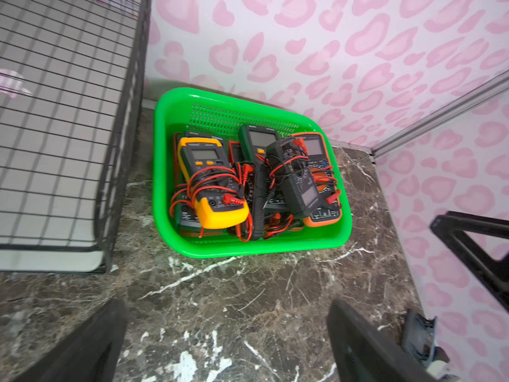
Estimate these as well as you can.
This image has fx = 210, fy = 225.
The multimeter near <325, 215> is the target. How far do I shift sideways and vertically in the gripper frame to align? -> 7.2 inches right, 5.1 inches down
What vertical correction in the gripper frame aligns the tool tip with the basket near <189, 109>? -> 1.5 inches up
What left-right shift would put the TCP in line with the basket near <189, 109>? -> 2.5 inches left
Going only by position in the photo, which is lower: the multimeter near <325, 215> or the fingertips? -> the fingertips
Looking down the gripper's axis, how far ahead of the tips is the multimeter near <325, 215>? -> 10.7 inches
